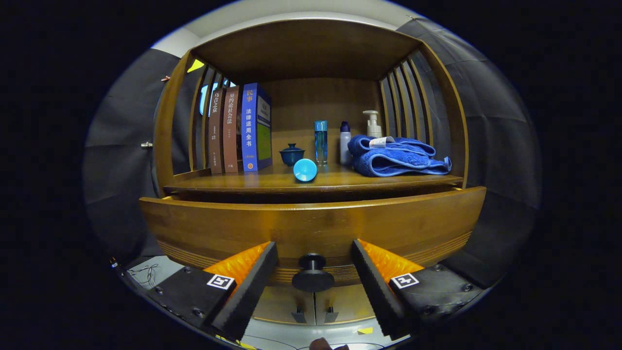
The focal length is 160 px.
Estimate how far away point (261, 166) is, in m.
0.410
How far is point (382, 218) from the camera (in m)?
0.141
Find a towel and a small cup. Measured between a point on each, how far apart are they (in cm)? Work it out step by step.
Towel: at (405, 157), depth ≈ 22.5 cm
Small cup: at (305, 168), depth ≈ 21.8 cm
Gap across the image ≈ 16.0 cm
Depth gap = 22.5 − 21.8 = 0.7 cm
Straight-line distance = √(gap across the image² + depth gap²) = √(16.0² + 0.7²) = 16.0 cm
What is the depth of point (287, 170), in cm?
34.8
